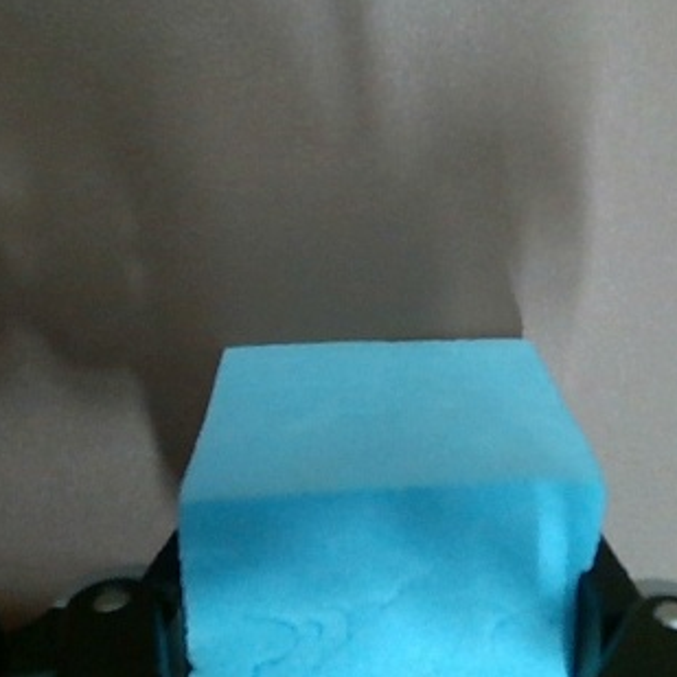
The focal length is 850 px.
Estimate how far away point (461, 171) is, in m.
0.159
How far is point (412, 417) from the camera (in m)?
0.137
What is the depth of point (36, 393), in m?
0.160
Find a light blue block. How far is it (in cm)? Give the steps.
Position in the image: (391, 502)
Edges: (180, 544), (597, 544)
Span in the image = 597 - 180 = 417 px
True span ~ 5.9 cm
Depth = focal length * true span / span in the image = 850 * 5.9 / 417 = 12.0 cm
